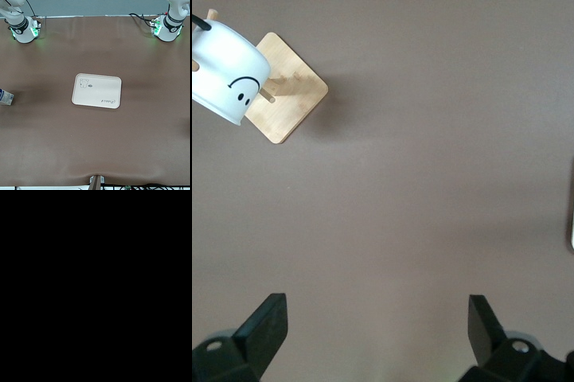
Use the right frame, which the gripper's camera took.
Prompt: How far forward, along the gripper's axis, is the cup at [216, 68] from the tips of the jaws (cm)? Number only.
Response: 18.4

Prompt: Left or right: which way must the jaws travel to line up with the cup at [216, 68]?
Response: left

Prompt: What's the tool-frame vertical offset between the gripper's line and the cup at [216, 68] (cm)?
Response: 18.3 up

